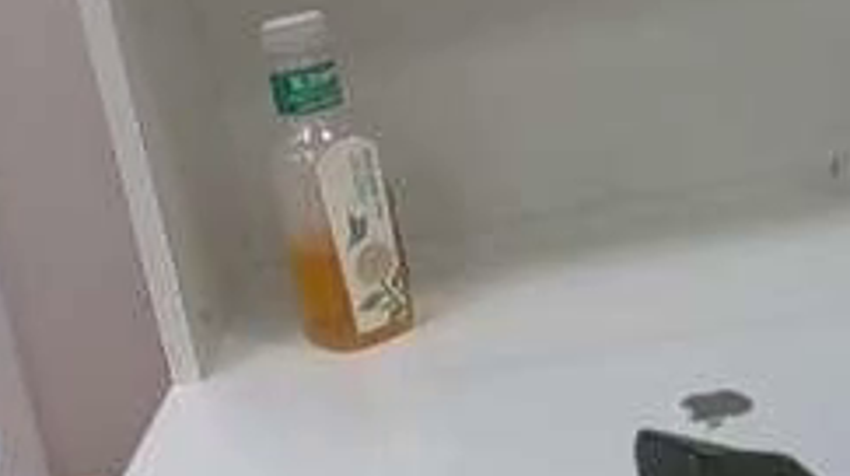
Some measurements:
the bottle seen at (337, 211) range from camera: 797 mm
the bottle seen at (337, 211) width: 62 mm
